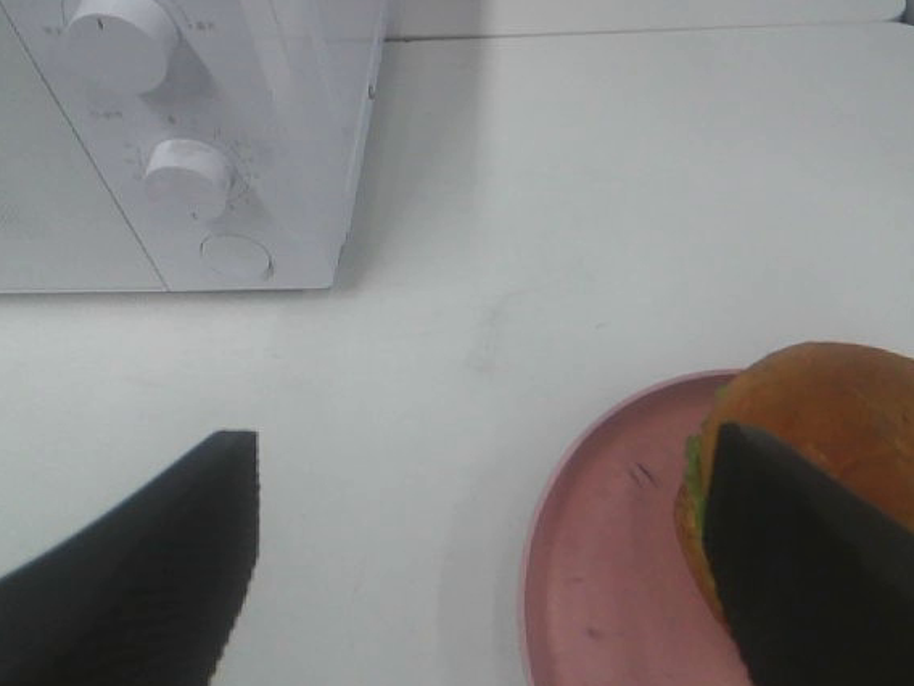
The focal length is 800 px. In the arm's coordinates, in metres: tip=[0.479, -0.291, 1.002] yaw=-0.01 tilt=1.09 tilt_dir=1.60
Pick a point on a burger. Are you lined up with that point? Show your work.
Burger: at (866, 413)
Where the gripper would land, going straight down: below the picture
Error right in the picture: about 0.121 m
Error up in the picture: about 0.085 m
Picture right, in the arm's axes = (cos(yaw), sin(yaw)) = (cos(-0.01), sin(-0.01)) = (1.000, -0.010)
Picture up, in the arm's axes = (-sin(yaw), cos(yaw)) = (0.010, 1.000)
Move = error right * picture right + error up * picture up = 0.121 * (1.000, -0.010) + 0.085 * (0.010, 1.000) = (0.122, 0.084) m
Goal = tip + move = (0.479, -0.291) + (0.122, 0.084) = (0.601, -0.207) m
Length of the move = sqrt(0.122^2 + 0.084^2) = 0.148 m
Lined up (within 0.02 m)? 0.148 >= 0.02, so no
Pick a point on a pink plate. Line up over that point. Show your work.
Pink plate: at (617, 617)
Where the gripper would land, going straight down: below the picture
Error right in the picture: about 0.044 m
Error up in the picture: about 0.057 m
Picture right, in the arm's axes = (cos(yaw), sin(yaw)) = (cos(-0.01), sin(-0.01)) = (1.000, -0.010)
Picture up, in the arm's axes = (-sin(yaw), cos(yaw)) = (0.010, 1.000)
Move = error right * picture right + error up * picture up = 0.044 * (1.000, -0.010) + 0.057 * (0.010, 1.000) = (0.045, 0.057) m
Goal = tip + move = (0.479, -0.291) + (0.045, 0.057) = (0.524, -0.234) m
Length of the move = sqrt(0.045^2 + 0.057^2) = 0.073 m
Lined up to begin with (within 0.02 m)? 0.073 >= 0.02, so no
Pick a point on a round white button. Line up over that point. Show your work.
Round white button: at (237, 258)
Where the gripper would land, going straight down: below the picture
Error right in the picture: about -0.132 m
Error up in the picture: about 0.224 m
Picture right, in the arm's axes = (cos(yaw), sin(yaw)) = (cos(-0.01), sin(-0.01)) = (1.000, -0.010)
Picture up, in the arm's axes = (-sin(yaw), cos(yaw)) = (0.010, 1.000)
Move = error right * picture right + error up * picture up = -0.132 * (1.000, -0.010) + 0.224 * (0.010, 1.000) = (-0.130, 0.225) m
Goal = tip + move = (0.479, -0.291) + (-0.130, 0.225) = (0.349, -0.066) m
Length of the move = sqrt((-0.130)^2 + 0.225^2) = 0.260 m
Lined up to begin with (within 0.02 m)? 0.260 >= 0.02, so no
